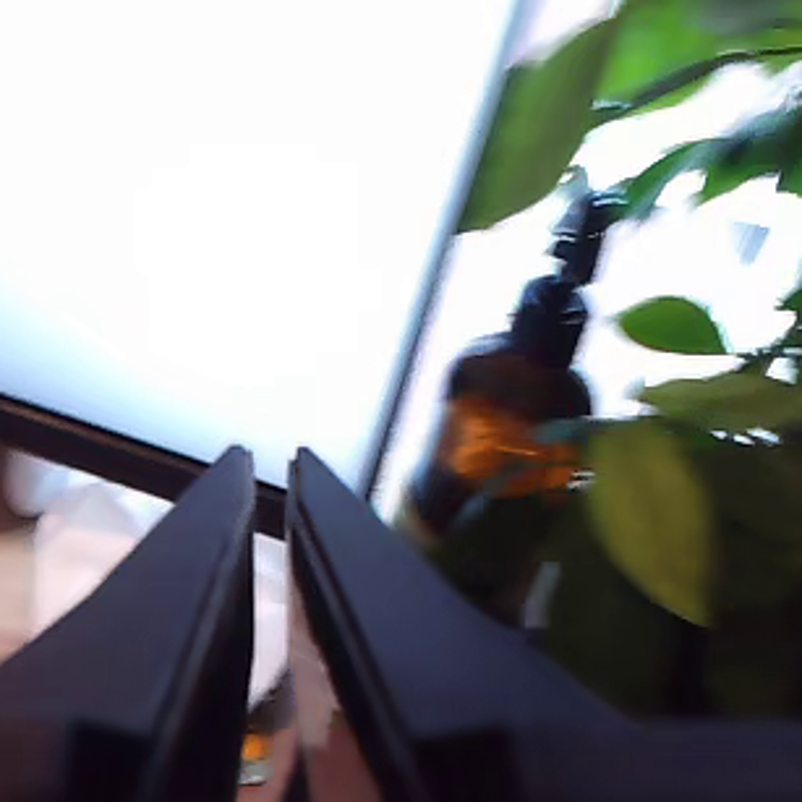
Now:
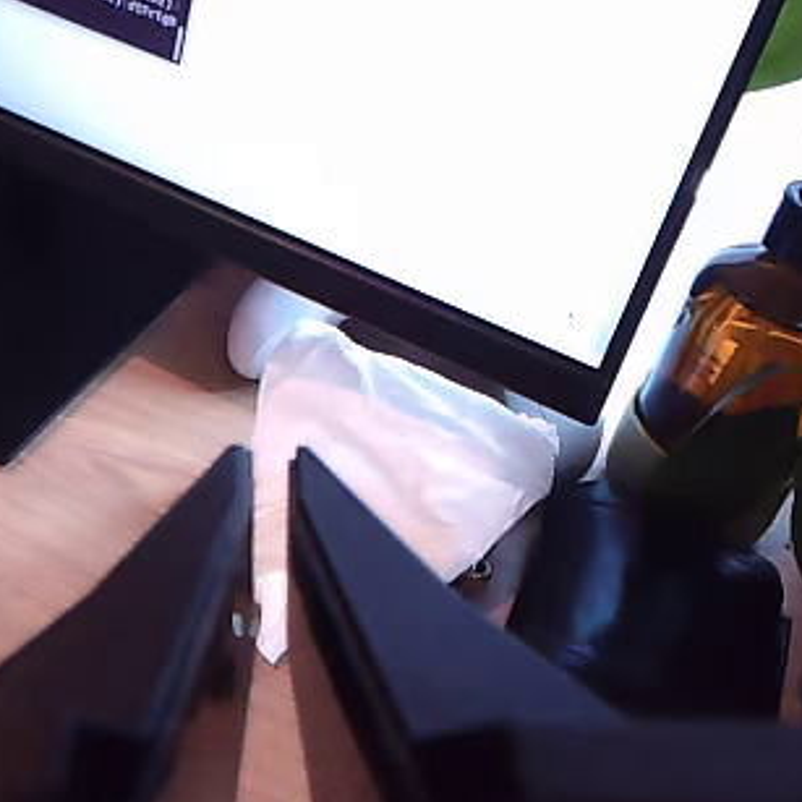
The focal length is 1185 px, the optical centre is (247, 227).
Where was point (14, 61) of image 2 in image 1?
out of view
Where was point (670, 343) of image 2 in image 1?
[429, 433]
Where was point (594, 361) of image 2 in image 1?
hidden
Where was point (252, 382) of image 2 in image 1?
[32, 521]
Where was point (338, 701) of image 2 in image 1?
on the gripper
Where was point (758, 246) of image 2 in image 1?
[501, 337]
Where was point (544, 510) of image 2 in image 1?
hidden
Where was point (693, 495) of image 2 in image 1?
[463, 582]
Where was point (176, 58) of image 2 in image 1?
out of view
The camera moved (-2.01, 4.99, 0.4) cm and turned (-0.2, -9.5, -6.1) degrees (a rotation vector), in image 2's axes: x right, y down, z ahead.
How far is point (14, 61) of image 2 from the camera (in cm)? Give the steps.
In image 1: out of view, so can't triangulate
Estimated depth ≈ 40.6 cm
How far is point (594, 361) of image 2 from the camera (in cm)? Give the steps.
In image 1: hidden, so can't triangulate
Estimated depth ≈ 34.9 cm
